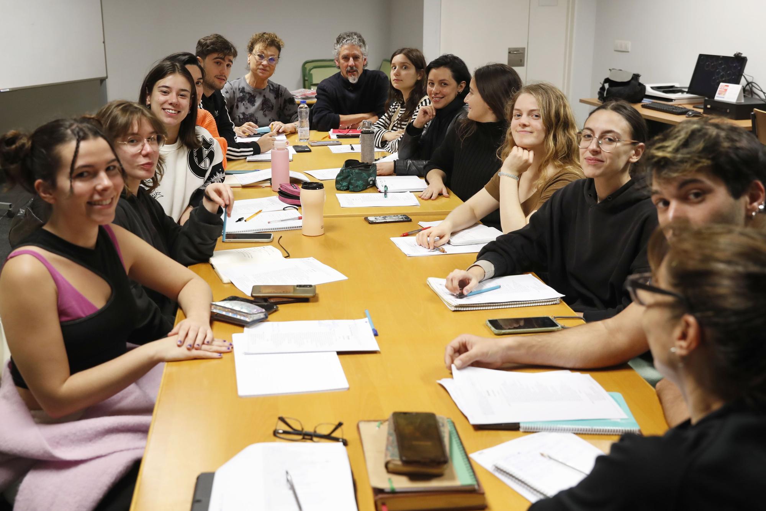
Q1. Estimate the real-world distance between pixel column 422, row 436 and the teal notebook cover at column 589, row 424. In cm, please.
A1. 35.0 centimetres.

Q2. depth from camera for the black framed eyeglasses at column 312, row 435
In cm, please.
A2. 182.5 centimetres.

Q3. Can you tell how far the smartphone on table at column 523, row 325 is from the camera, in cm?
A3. 224.3 centimetres.

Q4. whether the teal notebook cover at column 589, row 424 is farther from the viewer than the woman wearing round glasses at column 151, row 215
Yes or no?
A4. No.

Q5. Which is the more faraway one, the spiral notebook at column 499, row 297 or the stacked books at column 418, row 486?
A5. The spiral notebook.

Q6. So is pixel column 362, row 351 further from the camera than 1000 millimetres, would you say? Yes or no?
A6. Yes.

